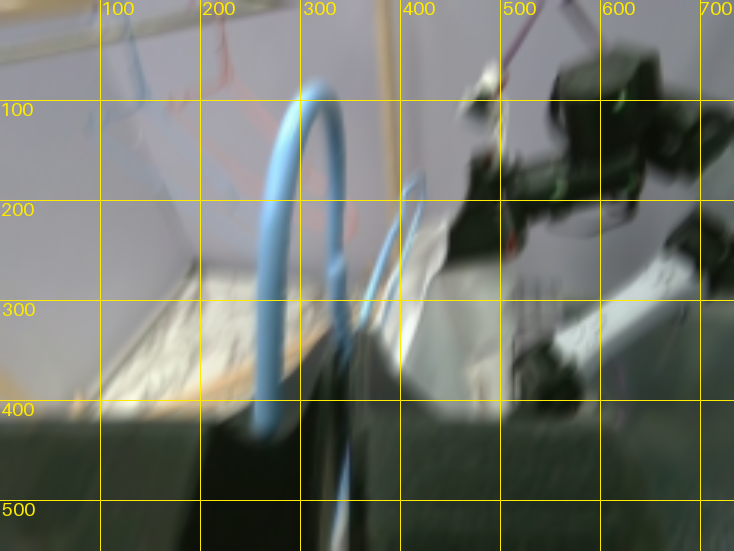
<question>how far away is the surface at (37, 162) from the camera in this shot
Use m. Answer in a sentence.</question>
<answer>The range from the camera to the surface at (37, 162) is 0.699 m.</answer>
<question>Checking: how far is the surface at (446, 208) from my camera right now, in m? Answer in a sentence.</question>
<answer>The camera sees the surface at (446, 208) at a depth of 0.839 m.</answer>
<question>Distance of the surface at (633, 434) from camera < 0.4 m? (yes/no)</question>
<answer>No.</answer>
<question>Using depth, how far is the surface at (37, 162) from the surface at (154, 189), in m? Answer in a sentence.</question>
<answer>The surface at (154, 189) lies at a distance from the surface at (37, 162) of about 0.261 m.</answer>
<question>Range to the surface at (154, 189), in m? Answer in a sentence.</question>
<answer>The scene depth at the surface at (154, 189) is 0.951 m.</answer>
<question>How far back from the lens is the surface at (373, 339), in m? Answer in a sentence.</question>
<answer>In camera coordinates, the surface at (373, 339) has a depth of 0.129 m.</answer>
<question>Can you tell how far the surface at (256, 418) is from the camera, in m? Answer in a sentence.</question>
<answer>The depth of the surface at (256, 418) is 0.074 m.</answer>
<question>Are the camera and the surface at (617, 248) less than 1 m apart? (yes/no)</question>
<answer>Yes.</answer>
